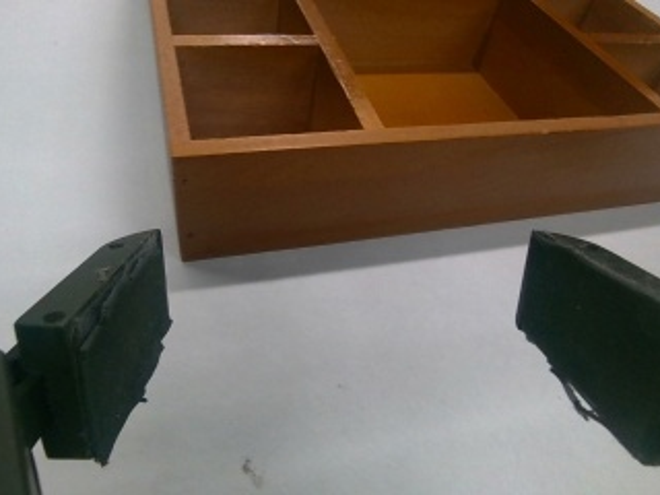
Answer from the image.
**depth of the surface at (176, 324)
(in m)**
0.145 m

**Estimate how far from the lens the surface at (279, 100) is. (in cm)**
18.8 cm

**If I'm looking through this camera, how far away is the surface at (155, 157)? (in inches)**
7.6 in

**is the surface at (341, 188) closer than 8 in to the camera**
yes

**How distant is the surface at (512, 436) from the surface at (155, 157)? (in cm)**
17.3 cm

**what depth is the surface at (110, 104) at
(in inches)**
8.3 in

